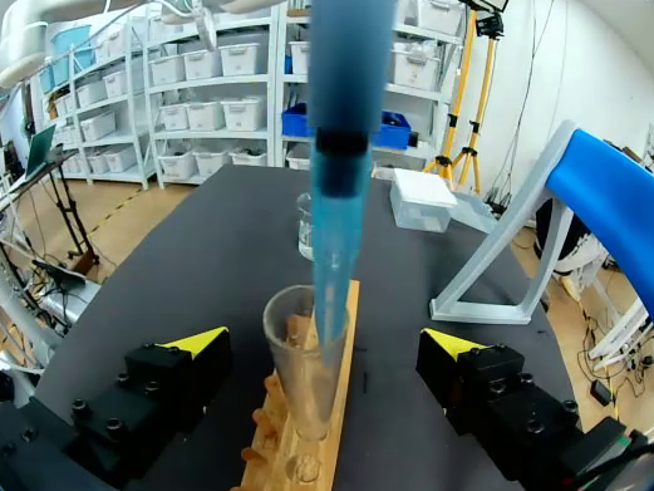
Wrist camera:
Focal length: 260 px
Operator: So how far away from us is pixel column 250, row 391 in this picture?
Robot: about 22.6 cm
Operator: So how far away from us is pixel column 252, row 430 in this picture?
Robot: about 19.3 cm
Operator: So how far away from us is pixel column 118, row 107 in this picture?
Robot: about 208.5 cm
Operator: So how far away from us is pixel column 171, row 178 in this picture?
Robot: about 204.7 cm
